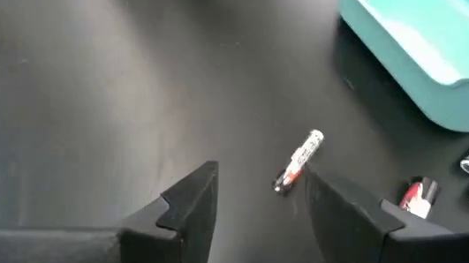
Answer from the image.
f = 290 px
Which way and how far, horizontally and vertically, to line the fingers up with the blue tray @ (429,13)?

Shift it 141 mm right and 63 mm up.

If the gripper moves 300 mm in the direction it points, is it still short of the blue tray @ (429,13), or not? (yes/no)

no

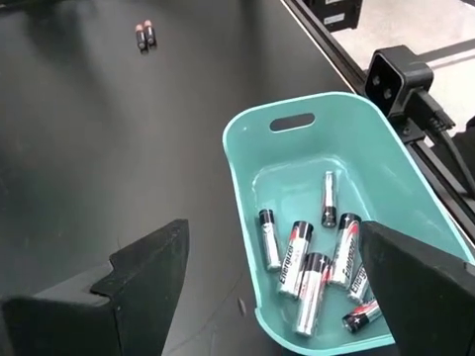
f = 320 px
Which way and how far, horizontally and vertically, to line the fingers up with the teal tray @ (347,143)?

Shift it 66 mm right and 0 mm up.

If the gripper moves 200 mm in the direction it points, is it still short of the teal tray @ (347,143), or not? (yes/no)

no

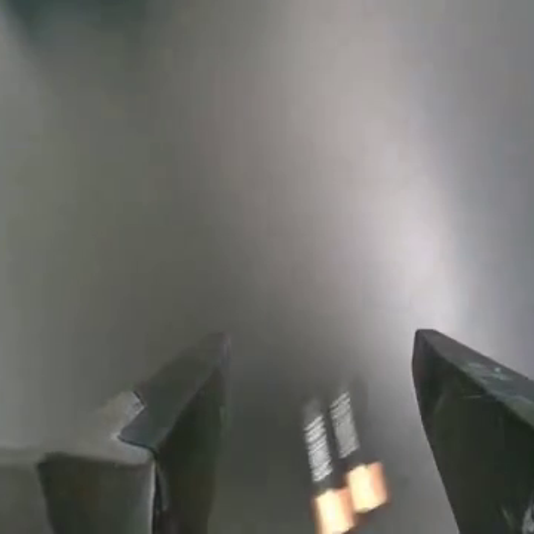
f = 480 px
Which way and how far, horizontally and vertically, to line the fingers up with the Duracell battery @ (331,496)?

Shift it 10 mm right and 81 mm down.

If the gripper moves 90 mm in the direction it points, is it still short of the Duracell battery @ (331,496), or not? (yes/no)

no

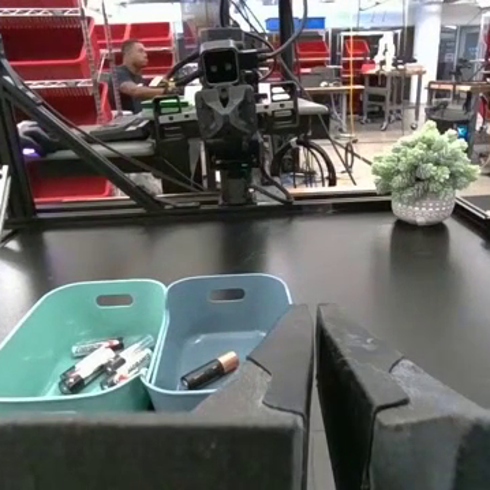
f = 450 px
If the gripper moves 550 mm in the direction it points, is it still short of the teal tray @ (86,311), or not? (yes/no)

no

